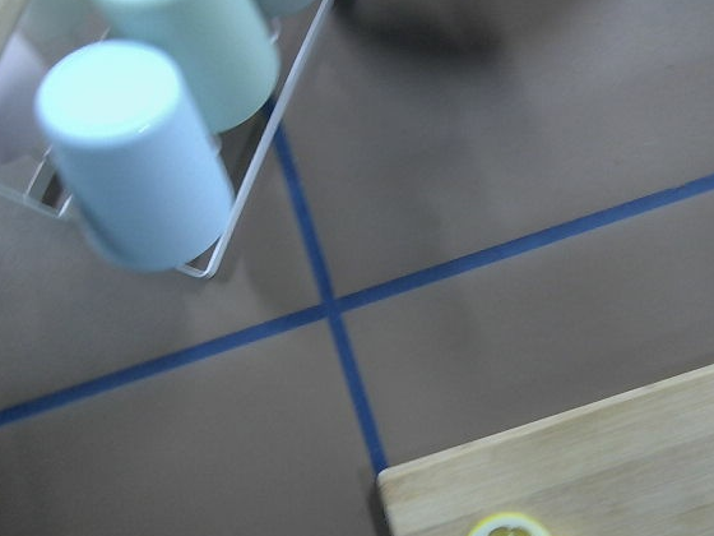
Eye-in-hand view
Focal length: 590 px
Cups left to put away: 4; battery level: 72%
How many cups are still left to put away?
There are 4 cups left to put away.

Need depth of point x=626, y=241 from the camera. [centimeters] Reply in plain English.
I'd say 39.0 cm.

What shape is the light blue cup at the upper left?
It is roughly cylindrical, like a tumbler turned upside down.

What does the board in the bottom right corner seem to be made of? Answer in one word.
Wood

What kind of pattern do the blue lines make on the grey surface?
The blue lines cross each other to form a grid-like pattern.

